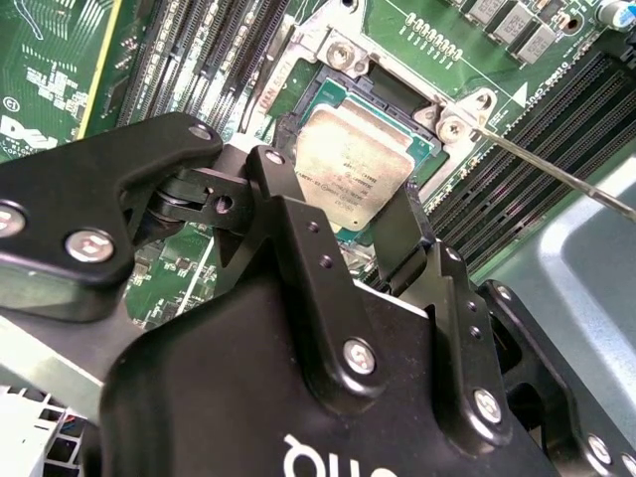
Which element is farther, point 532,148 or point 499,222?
point 499,222

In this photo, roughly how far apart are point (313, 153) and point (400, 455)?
0.332 ft

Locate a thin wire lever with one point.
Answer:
[556, 172]

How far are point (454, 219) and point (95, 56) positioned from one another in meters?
0.145

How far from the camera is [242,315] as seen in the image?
2.79 inches

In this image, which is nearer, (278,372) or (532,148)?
(278,372)

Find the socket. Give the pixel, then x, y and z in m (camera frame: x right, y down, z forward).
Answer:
(372, 90), at (0.019, -0.049, 0.131)

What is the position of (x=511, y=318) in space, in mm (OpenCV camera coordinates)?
(57, 24, 115)

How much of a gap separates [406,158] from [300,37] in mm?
54

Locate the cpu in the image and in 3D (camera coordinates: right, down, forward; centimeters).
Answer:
(353, 164), at (1.3, -2.6, 14.2)

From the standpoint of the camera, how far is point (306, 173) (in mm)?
145

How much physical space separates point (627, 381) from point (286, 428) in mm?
121

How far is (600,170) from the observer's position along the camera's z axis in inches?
5.97

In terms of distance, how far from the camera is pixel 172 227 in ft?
0.359

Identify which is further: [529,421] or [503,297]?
[503,297]

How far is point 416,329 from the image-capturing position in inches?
3.63

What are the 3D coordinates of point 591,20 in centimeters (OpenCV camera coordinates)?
(8.6, -6.7, 12.1)

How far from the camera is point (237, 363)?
2.47 inches

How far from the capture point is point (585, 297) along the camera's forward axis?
144mm

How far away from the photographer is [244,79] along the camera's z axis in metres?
0.130
